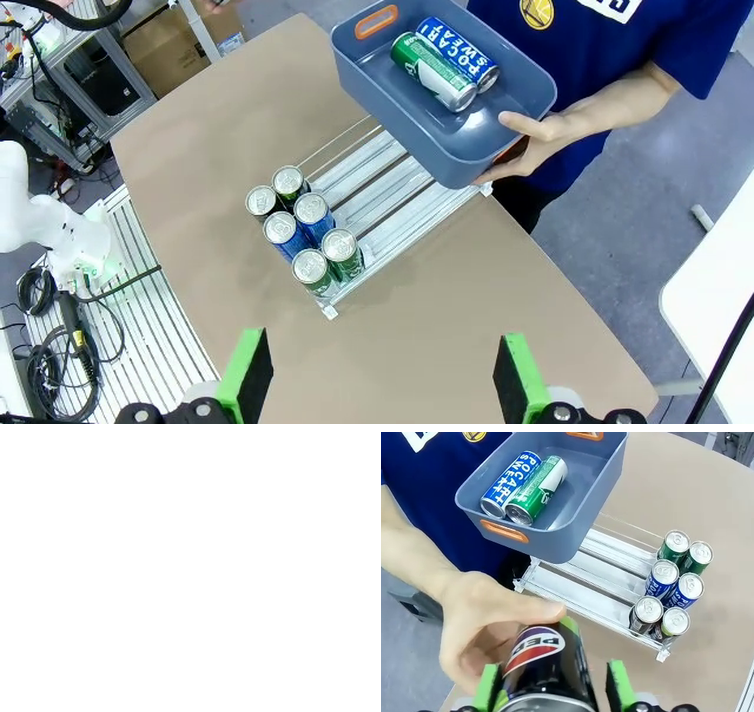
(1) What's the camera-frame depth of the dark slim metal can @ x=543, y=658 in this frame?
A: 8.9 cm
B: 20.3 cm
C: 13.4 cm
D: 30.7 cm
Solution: C
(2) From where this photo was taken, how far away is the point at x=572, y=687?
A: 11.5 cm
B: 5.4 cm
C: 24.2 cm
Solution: A
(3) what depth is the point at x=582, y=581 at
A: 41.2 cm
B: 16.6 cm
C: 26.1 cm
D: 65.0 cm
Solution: D
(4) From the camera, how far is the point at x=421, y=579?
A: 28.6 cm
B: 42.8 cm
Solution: A
